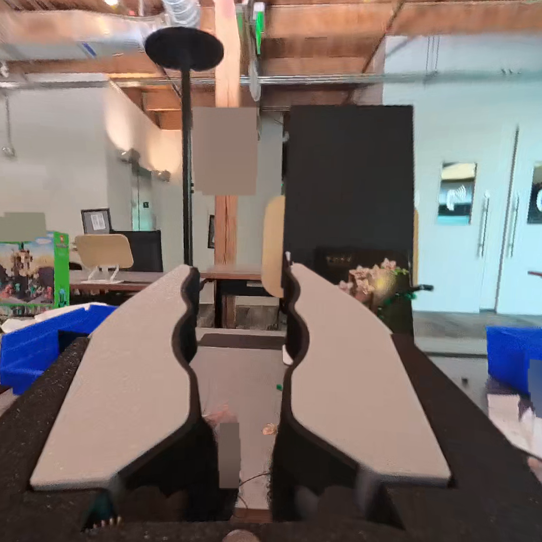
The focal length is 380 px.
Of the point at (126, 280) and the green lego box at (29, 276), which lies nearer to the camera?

the green lego box at (29, 276)

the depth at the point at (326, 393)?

about 7.7 centimeters

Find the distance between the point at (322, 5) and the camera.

about 434.5 centimeters

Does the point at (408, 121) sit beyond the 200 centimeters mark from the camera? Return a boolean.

false

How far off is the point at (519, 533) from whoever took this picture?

about 5.6 centimeters

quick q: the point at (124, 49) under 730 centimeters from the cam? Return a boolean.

true

